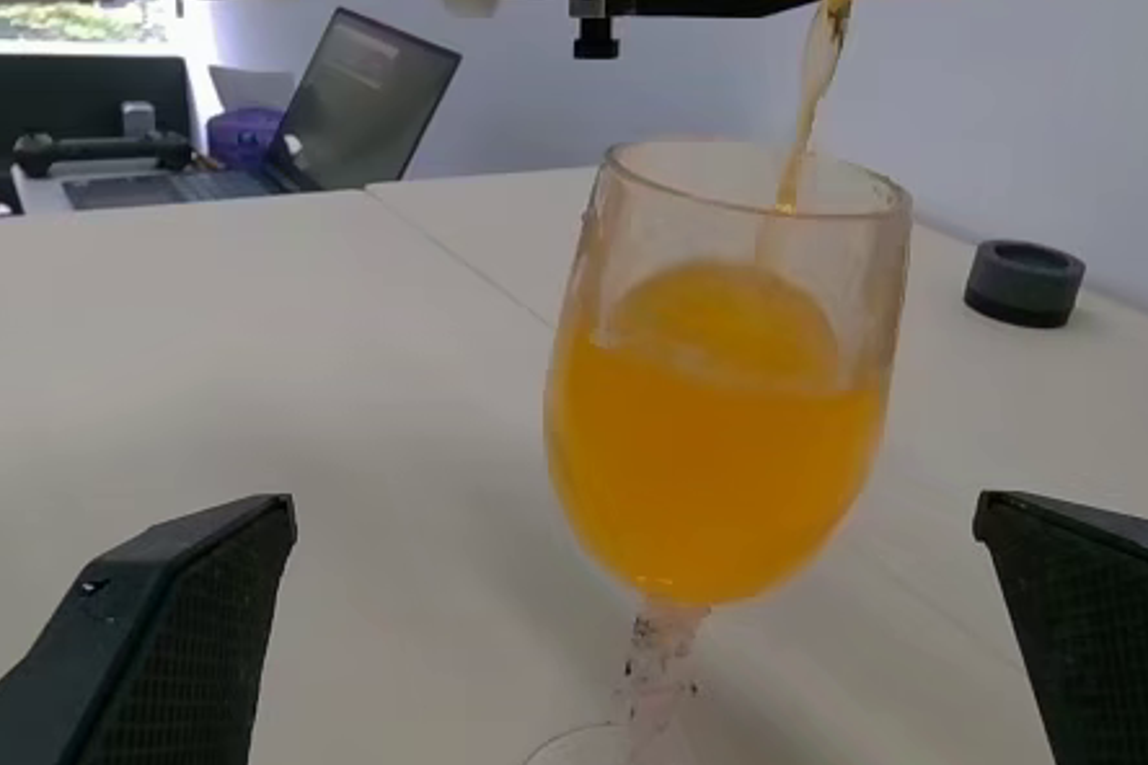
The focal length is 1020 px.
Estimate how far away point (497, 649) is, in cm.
32.3
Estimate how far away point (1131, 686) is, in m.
0.078
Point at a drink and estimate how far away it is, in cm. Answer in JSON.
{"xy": [712, 419], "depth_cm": 17.8}
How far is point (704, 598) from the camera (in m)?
0.200
